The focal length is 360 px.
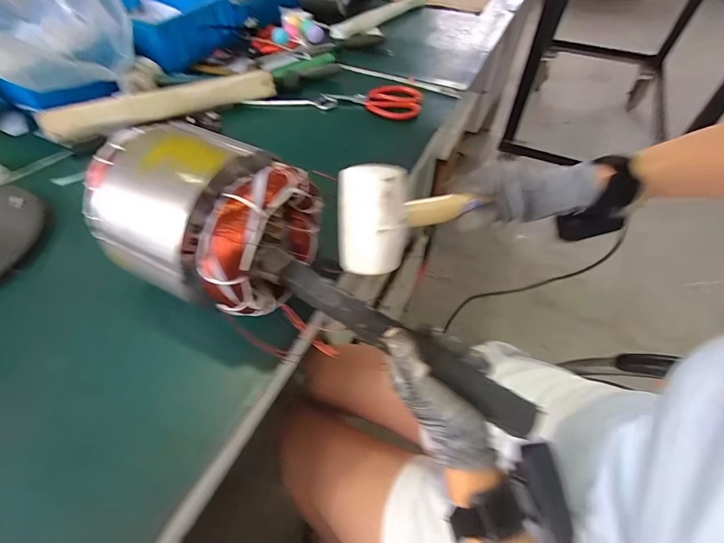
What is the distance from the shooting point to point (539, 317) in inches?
46.72

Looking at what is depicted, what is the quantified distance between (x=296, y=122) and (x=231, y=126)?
0.333 ft

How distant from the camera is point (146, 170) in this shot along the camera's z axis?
29.6 cm

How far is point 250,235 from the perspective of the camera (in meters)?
0.26

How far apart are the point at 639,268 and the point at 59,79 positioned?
1.73 m

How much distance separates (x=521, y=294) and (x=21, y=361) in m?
1.22

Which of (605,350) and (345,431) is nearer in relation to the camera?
(345,431)

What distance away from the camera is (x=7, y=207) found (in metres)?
0.44

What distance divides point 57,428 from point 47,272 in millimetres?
170

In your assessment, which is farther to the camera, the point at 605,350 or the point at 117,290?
the point at 605,350

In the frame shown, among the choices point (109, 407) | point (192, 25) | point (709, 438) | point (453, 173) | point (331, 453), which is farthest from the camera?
point (453, 173)

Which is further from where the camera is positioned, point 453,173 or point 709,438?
point 453,173

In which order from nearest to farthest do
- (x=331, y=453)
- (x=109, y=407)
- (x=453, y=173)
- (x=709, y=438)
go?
1. (x=709, y=438)
2. (x=109, y=407)
3. (x=331, y=453)
4. (x=453, y=173)

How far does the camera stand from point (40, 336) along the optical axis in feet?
1.22

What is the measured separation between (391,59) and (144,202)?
60.2 cm

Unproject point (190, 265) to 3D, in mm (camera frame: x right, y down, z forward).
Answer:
(-138, -5, 291)

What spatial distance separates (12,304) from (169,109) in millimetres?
343

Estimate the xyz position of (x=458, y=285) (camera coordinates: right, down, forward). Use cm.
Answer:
(32.5, 4.5, 121.2)

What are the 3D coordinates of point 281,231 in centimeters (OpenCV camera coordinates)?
(-8.2, -4.1, 37.2)

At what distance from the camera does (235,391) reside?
434 mm

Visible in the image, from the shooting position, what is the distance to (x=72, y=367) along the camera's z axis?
0.37 meters

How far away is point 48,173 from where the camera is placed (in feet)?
1.65

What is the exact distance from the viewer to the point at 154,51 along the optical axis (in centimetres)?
61.8
